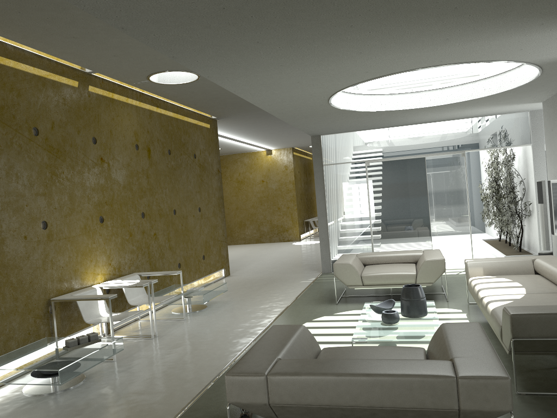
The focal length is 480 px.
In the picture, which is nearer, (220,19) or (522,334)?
(220,19)

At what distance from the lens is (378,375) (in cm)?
247

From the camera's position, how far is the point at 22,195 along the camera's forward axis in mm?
4882

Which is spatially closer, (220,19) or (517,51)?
(220,19)

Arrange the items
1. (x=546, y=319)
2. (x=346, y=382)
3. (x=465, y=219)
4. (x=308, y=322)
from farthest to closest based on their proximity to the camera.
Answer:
(x=465, y=219) → (x=308, y=322) → (x=546, y=319) → (x=346, y=382)

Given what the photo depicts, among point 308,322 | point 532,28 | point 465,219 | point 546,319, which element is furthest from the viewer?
point 465,219

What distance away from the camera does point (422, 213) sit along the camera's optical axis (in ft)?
29.3

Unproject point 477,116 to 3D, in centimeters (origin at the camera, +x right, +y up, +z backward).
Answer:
(355, 165, -860)

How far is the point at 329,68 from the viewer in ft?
14.8

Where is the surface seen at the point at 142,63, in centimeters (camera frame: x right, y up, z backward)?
(-166, 177, -588)

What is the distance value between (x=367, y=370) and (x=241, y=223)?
15035 millimetres

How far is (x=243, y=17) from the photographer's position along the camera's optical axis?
3.11 metres

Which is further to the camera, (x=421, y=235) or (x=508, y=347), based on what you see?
(x=421, y=235)

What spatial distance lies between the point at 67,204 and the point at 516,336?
470cm

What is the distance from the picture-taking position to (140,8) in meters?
2.84

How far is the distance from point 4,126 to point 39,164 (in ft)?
1.80

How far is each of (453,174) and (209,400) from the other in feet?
21.6

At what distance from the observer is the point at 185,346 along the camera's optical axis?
528cm

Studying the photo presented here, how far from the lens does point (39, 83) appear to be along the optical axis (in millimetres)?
5245

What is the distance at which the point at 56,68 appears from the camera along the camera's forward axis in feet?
18.1

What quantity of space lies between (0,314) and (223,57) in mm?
3151

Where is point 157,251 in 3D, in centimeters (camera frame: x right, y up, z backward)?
(-186, -65, -740)

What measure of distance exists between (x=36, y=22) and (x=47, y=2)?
0.48 m
